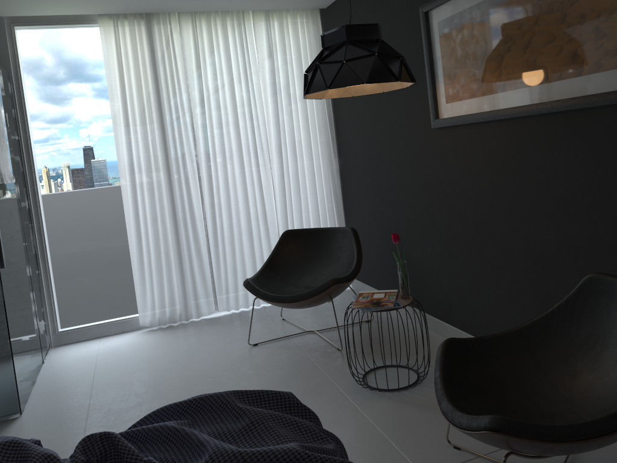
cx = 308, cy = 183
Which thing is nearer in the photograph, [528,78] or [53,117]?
[528,78]

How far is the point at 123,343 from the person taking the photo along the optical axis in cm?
400

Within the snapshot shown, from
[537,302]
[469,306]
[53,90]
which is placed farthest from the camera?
[53,90]

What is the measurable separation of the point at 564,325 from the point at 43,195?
3.68 metres

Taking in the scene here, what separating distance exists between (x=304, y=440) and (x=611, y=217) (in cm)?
151

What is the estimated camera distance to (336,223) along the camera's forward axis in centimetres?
478

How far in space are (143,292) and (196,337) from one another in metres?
0.62

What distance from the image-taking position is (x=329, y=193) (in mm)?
4702

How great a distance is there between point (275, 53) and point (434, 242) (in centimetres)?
216

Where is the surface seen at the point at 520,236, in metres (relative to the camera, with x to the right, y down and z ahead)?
(1.05, 0.26, 2.62)

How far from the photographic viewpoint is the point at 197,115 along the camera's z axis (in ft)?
14.3

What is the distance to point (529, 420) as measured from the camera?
6.05ft

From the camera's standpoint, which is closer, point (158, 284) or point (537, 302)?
point (537, 302)

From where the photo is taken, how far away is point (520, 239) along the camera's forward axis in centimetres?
263

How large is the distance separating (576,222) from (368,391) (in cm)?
135

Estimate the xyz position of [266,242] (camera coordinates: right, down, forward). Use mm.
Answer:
(-358, 502, 4552)

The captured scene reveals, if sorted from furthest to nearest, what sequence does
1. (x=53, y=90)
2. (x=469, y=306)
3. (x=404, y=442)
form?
(x=53, y=90) → (x=469, y=306) → (x=404, y=442)

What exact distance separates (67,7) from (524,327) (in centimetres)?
355

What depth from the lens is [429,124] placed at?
10.7 feet

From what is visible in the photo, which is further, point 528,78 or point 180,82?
point 180,82

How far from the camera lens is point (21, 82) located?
157 inches

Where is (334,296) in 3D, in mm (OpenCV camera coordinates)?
(172, 741, 3496)

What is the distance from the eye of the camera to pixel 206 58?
4.39 meters
